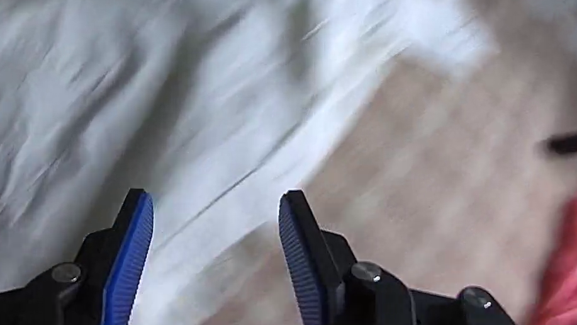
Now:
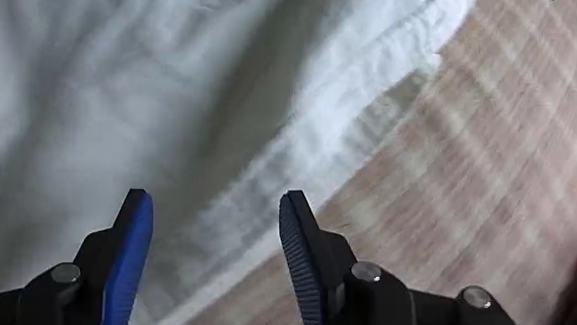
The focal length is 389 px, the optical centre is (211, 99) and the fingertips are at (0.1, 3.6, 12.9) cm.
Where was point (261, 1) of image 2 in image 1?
[101, 163]
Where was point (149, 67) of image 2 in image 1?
[11, 237]
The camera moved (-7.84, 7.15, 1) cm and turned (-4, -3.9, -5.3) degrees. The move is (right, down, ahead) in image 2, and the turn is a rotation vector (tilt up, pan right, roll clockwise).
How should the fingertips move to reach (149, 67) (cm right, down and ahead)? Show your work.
In image 1: (11, 237)
Lens distortion: too large to triangulate
Estimated depth ≈ 19.7 cm
Right of the camera = (x - centre x) × depth / focal length = (149 - 211) × 19.7 / 389 = -3.1 cm
Down from the camera = (y - centre y) × depth / focal length = (67 - 99) × 19.7 / 389 = -1.6 cm
Offset = (right, down, depth) - fingertips = (-3.1, -1.6, 19.7) - (0.1, 3.6, 12.9) = (-3.2, -5.2, 6.8) cm
Between the fingers? no
